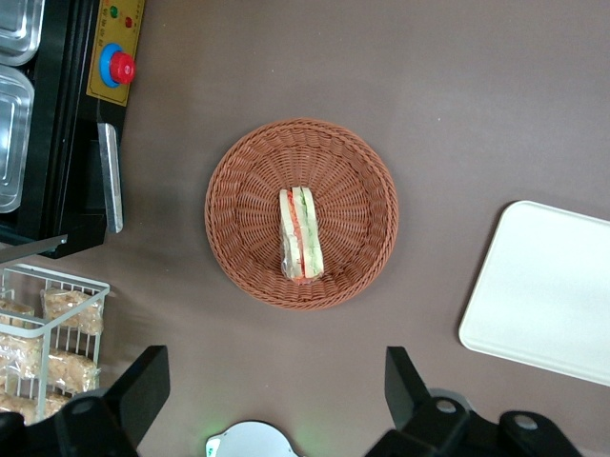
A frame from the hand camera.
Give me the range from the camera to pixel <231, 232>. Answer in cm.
61.0 cm

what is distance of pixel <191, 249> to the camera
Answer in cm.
64.0 cm

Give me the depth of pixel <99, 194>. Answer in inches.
22.4 in

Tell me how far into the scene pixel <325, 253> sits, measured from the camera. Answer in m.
0.614 m

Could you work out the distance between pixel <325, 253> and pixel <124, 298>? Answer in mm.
375 mm

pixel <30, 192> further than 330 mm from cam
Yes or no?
Yes

